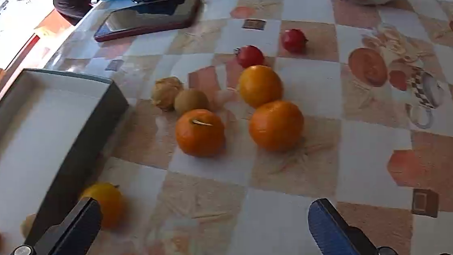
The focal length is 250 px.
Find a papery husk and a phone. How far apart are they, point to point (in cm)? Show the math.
Papery husk: at (167, 92), depth ≈ 20.9 cm
Phone: at (149, 17), depth ≈ 32.2 cm
Difference across the image ≈ 13.3 cm
Depth difference = 32.2 − 20.9 = 11.3 cm
Straight-line distance = √(difference across the image² + depth difference²) = √(13.3² + 11.3²) = 17.5 cm
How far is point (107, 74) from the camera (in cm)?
28.5
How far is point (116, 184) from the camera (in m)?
0.196
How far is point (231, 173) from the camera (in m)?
0.176
